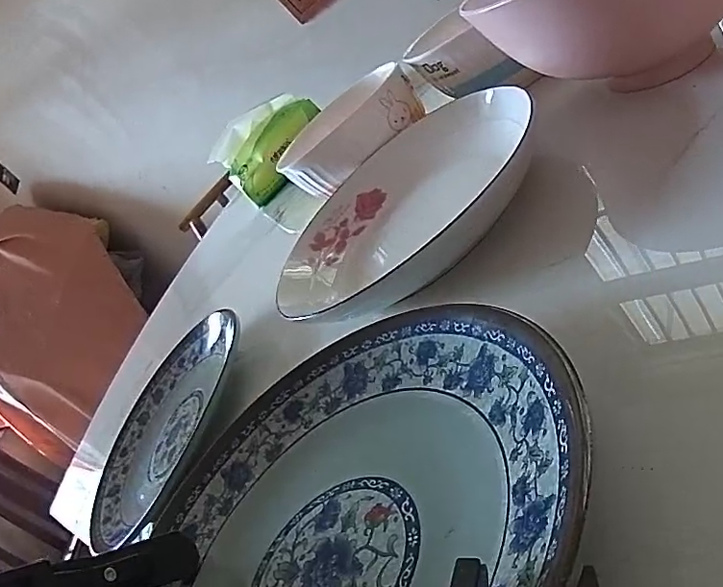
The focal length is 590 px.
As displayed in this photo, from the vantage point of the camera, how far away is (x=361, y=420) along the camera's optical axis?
0.209m

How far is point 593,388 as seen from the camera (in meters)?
0.160

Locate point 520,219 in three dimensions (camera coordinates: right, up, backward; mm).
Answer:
(68, 34, -253)

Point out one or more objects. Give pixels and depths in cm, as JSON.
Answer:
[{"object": "floral plate", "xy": [417, 201], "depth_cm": 34.0}, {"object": "ribbed bowl", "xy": [369, 119], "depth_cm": 35.0}]

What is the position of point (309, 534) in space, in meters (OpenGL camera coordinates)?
(-0.020, -0.079, -0.187)

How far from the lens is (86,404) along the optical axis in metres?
2.164

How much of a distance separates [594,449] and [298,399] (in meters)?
0.127

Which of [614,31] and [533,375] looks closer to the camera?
[533,375]

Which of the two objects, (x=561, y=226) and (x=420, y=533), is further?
(x=561, y=226)

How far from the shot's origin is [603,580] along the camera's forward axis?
0.384 ft

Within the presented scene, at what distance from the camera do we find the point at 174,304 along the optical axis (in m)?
0.742

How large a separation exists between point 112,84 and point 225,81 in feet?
1.610

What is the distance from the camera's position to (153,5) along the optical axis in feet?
4.975

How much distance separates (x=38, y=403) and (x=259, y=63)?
5.094 ft

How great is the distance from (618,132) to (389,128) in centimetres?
14.9

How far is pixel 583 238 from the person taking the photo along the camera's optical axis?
0.695 ft

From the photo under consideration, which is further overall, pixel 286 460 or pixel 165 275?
pixel 165 275

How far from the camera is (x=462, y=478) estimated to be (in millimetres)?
157
